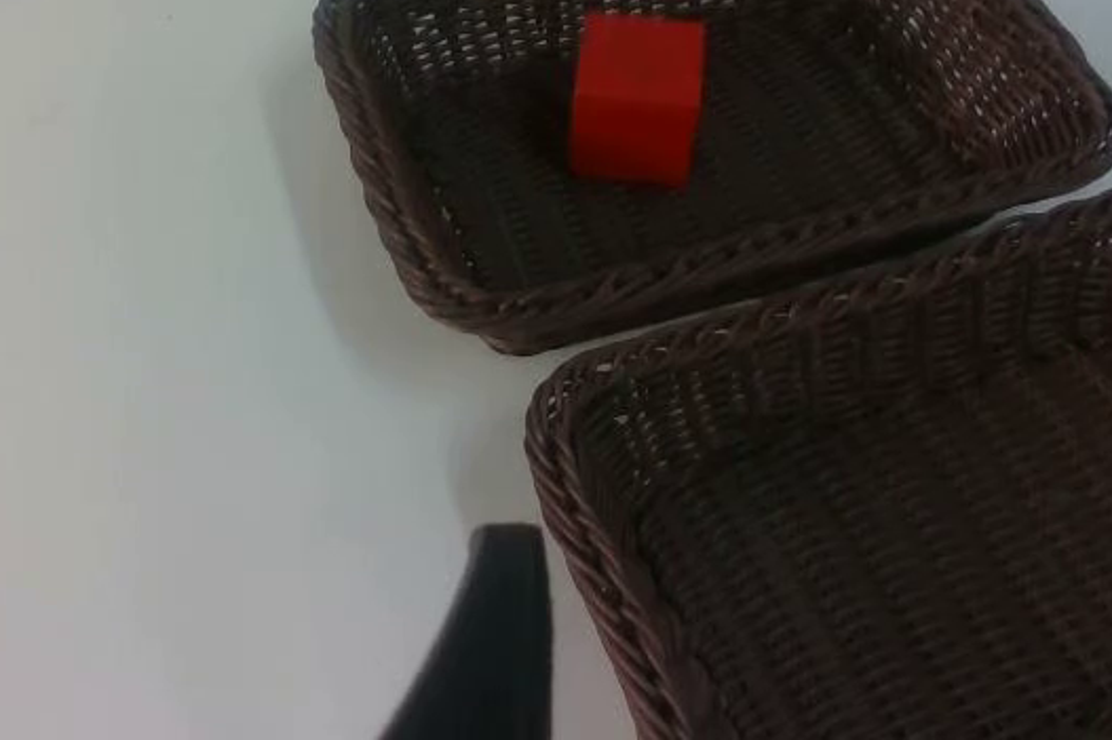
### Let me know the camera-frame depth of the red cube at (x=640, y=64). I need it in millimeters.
It's about 518 mm away.

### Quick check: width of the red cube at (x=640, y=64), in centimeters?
Roughly 4.8 cm.

